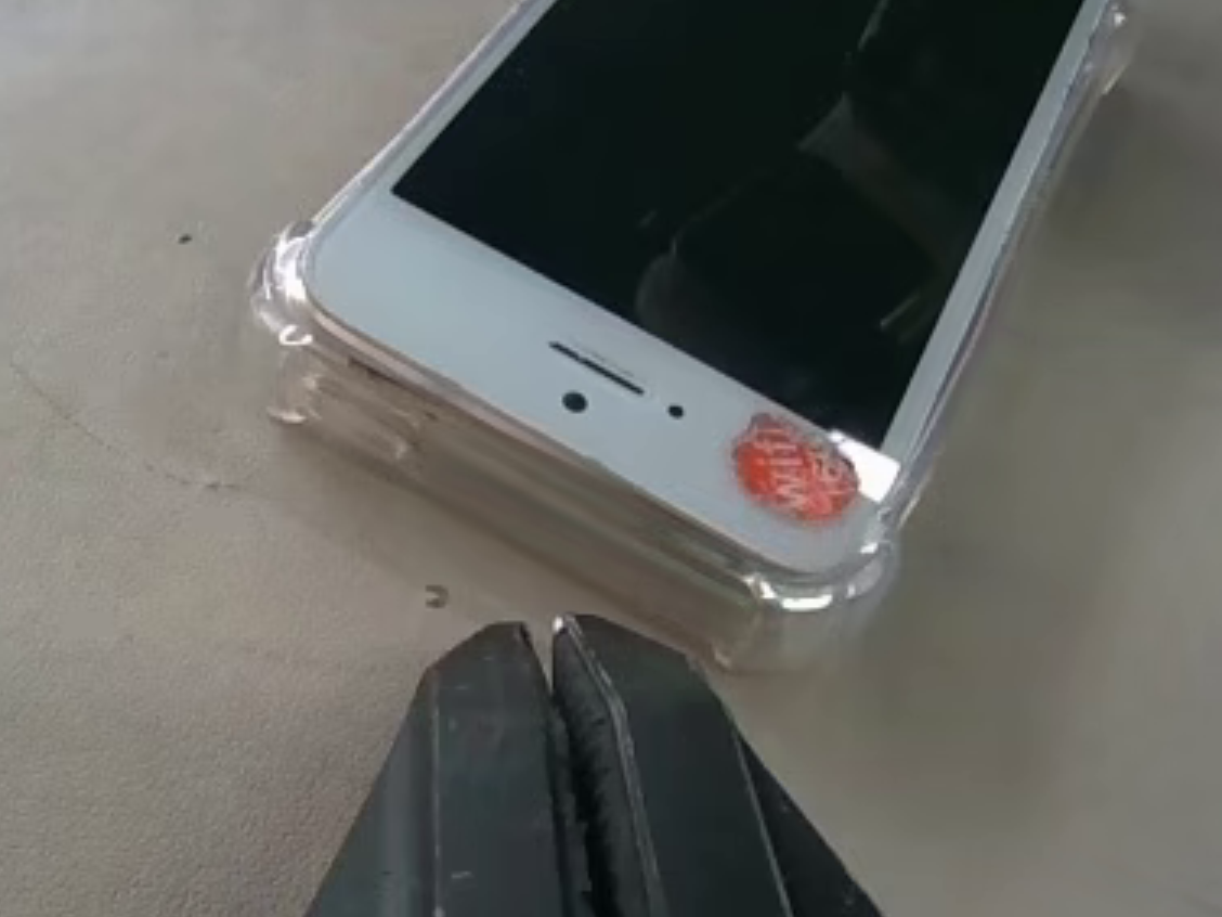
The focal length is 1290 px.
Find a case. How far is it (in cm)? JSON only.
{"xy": [726, 603], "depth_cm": 11.2}
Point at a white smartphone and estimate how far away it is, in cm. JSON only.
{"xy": [697, 225], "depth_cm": 12.6}
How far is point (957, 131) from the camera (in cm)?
13.9
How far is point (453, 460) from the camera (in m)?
0.118
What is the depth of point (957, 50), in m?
0.145
